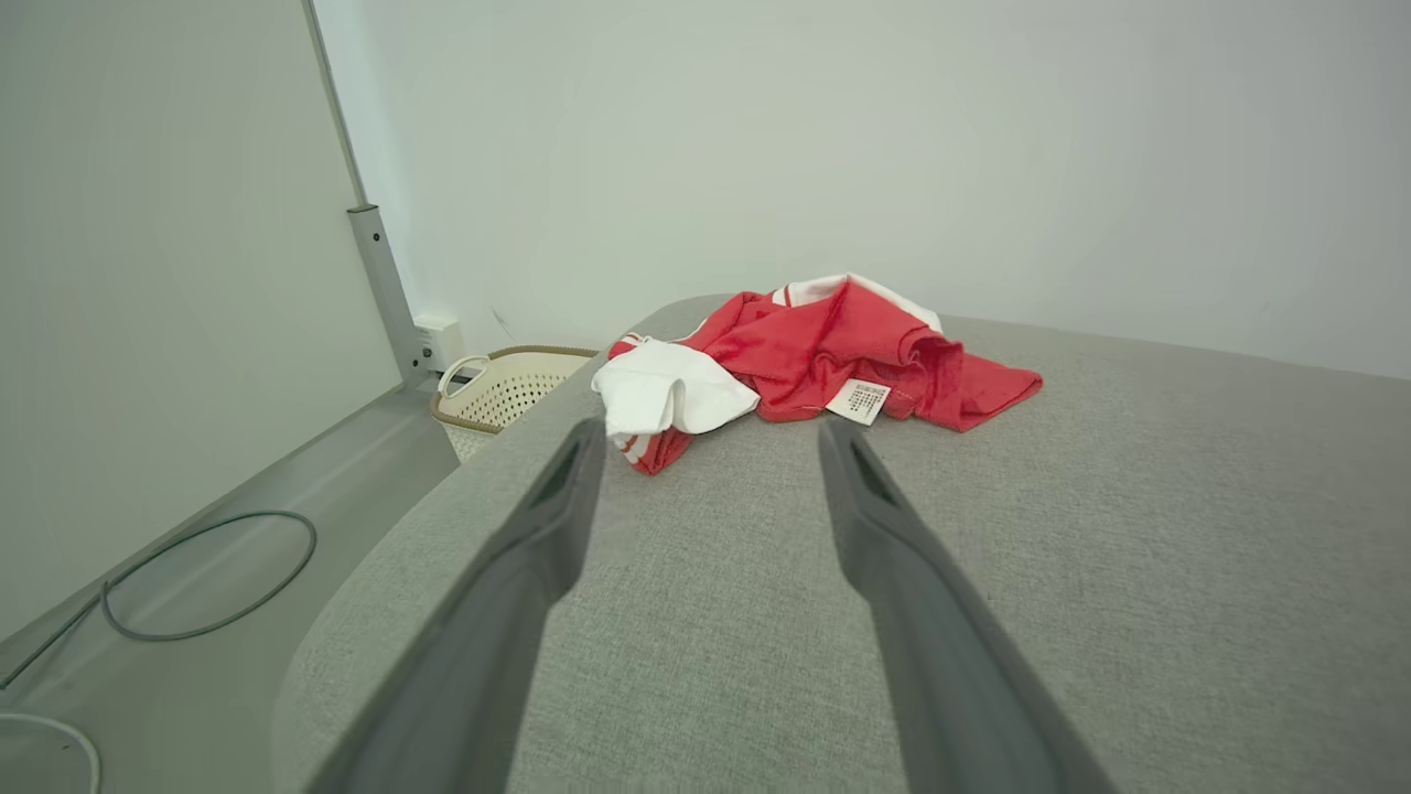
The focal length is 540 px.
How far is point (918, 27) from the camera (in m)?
0.54
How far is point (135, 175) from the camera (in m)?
0.55
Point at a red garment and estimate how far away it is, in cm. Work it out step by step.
Location: (790, 349)
Opposite edges: (682, 344), (994, 362)
Apparent size = √((994 − 682)² + (362 − 344)²) = 313 px
True size ≈ 21.1 cm
Depth = focal length × true size / apparent size = 540 × 21.1 / 313 = 36.4 cm
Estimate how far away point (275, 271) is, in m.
0.70
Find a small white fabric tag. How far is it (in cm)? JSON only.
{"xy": [860, 398], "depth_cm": 31.3}
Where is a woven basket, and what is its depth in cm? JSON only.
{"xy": [502, 398], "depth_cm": 88.9}
